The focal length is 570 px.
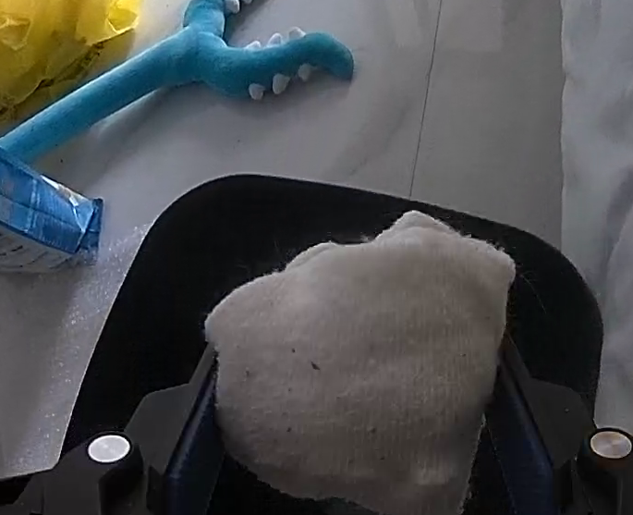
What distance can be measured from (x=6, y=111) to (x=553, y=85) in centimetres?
71.7

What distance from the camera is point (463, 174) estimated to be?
551 millimetres

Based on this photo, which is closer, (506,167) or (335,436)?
(335,436)

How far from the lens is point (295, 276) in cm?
9.9

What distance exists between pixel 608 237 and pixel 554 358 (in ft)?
0.185

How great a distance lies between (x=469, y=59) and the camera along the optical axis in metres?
0.595

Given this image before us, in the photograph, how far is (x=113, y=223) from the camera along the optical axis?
2.095ft

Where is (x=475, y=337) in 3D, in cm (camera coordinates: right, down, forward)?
(2.6, 1.4, 9.1)

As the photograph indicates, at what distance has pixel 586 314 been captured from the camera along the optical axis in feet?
0.684

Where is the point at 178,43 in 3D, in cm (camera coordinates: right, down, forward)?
(-17.2, -25.6, 64.4)

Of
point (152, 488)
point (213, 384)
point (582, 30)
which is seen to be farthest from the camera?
point (582, 30)

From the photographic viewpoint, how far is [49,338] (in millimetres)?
605

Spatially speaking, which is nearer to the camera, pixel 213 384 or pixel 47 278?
pixel 213 384

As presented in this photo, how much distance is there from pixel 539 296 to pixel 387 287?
15.2 centimetres

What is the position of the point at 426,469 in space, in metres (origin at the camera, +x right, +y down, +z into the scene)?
(0.017, 0.034, 0.085)

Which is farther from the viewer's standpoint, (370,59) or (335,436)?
(370,59)

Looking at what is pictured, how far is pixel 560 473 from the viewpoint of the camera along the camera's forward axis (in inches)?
2.85

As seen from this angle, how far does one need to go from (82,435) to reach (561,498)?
246 mm

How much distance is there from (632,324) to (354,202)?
13.6cm

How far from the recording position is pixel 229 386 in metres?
0.095

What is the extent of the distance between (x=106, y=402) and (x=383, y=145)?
1.348 ft

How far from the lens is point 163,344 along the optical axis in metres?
0.290

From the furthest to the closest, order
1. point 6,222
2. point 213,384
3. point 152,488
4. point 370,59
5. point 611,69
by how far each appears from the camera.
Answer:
point 370,59 → point 6,222 → point 611,69 → point 213,384 → point 152,488
